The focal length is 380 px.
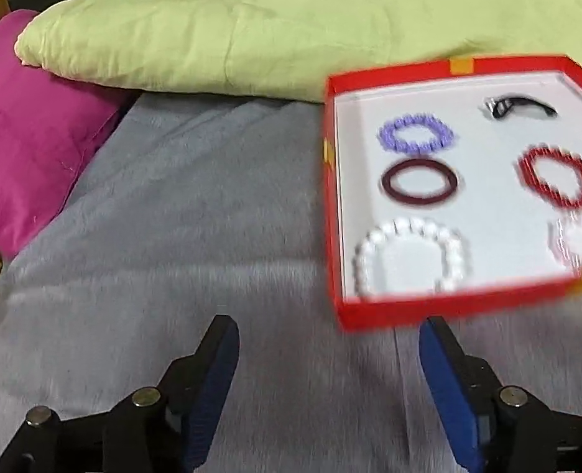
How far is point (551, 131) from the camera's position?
25.6 centimetres

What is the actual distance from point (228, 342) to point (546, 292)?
15.2cm

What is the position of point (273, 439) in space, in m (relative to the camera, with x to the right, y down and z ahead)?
(-0.010, 0.095, 0.161)

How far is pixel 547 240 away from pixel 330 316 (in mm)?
138

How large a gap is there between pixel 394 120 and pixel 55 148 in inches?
14.34

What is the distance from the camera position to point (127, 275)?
0.262 m

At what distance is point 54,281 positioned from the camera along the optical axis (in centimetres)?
28.0

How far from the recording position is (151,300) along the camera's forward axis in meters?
0.240

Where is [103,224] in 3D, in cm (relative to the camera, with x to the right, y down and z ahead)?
(-16.9, -1.0, 31.4)

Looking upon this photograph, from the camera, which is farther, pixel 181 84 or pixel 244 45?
pixel 181 84

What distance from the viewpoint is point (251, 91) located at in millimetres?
373

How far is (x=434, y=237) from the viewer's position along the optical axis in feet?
0.710

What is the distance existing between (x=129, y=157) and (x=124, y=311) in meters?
0.206

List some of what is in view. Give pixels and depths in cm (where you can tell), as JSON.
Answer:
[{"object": "dark red ring", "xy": [418, 183]}, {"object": "black hair tie", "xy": [520, 107]}, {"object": "lime green quilt", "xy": [358, 29], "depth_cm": 33.4}, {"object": "red bead bracelet", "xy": [557, 176]}, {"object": "purple bead bracelet", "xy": [415, 135]}, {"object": "red-rimmed white tray", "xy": [457, 306], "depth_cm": 16.9}]

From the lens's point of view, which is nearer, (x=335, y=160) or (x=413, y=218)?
(x=413, y=218)

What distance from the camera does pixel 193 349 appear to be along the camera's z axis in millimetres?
208

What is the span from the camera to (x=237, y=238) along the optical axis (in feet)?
0.862

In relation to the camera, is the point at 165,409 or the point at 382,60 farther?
the point at 382,60
